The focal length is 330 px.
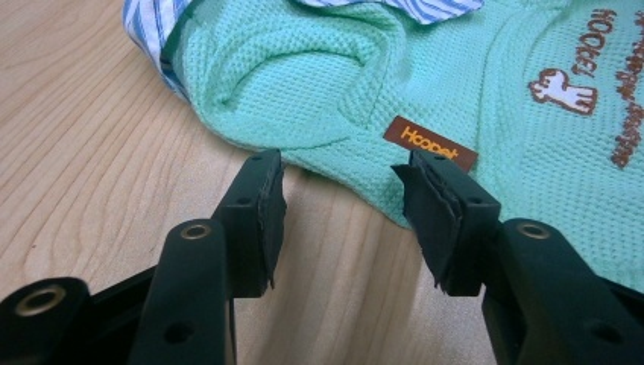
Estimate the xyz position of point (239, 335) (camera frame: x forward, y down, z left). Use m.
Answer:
(0.089, 0.042, 0.022)

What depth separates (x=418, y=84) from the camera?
128mm

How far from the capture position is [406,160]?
0.332ft

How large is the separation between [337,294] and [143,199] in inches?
2.75

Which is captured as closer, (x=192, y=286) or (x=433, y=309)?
(x=192, y=286)

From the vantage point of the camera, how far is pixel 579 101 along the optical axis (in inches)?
5.00

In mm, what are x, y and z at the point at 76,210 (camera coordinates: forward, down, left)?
(105, 9, 79)

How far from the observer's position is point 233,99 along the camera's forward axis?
0.375 ft

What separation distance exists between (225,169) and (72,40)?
101 millimetres

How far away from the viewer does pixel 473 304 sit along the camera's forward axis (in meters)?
0.095

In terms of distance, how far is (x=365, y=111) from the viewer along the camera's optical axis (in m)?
0.117

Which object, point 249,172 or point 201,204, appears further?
point 201,204

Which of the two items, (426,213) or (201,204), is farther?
(201,204)

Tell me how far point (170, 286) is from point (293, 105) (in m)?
0.082

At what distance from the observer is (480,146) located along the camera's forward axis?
0.379 ft

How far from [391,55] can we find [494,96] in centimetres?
4.3

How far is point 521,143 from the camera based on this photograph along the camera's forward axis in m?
0.118

